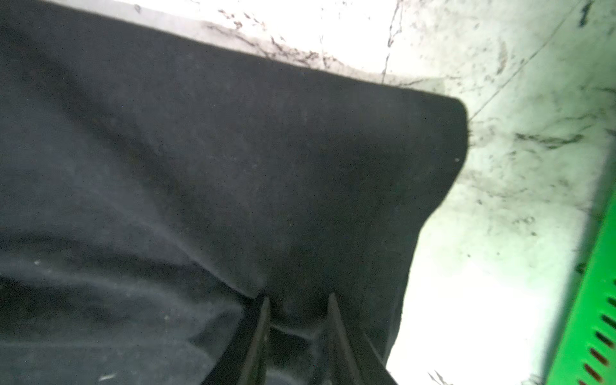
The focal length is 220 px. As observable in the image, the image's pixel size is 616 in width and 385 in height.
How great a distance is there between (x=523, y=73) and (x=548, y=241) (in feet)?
0.231

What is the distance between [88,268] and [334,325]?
0.315 feet

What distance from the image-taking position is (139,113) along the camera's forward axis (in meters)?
0.078

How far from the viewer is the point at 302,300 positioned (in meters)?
0.090

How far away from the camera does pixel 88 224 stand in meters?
0.083

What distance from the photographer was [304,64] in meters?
0.080

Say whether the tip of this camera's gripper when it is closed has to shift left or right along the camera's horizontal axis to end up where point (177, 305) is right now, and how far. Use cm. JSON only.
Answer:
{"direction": "left", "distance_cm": 5.1}

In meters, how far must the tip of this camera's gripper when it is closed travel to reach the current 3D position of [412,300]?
0.051

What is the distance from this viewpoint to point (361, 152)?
84 millimetres

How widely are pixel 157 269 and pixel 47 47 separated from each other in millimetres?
81

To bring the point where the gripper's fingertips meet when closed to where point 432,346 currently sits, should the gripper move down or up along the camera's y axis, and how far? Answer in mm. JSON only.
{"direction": "down", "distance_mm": 20}

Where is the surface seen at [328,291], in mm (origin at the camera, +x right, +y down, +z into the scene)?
(11, 41, 90)

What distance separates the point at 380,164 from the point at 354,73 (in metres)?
0.034

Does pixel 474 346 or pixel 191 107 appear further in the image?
pixel 474 346

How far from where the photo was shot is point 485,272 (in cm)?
9.8

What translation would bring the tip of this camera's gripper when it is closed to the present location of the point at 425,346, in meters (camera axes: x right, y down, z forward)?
(0.059, 0.020, 0.008)

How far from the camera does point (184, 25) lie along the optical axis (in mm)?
76

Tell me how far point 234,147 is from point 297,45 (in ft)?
0.138

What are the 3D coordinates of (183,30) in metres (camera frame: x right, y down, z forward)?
(-0.041, -0.051, 0.076)

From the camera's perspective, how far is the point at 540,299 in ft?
0.336

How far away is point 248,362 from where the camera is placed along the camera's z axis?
62mm

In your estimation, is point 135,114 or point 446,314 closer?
point 135,114

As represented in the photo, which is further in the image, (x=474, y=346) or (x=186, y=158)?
(x=474, y=346)

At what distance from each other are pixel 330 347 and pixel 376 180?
6.8 centimetres

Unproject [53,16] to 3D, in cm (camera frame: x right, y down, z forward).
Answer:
(-8.3, -5.3, 7.2)
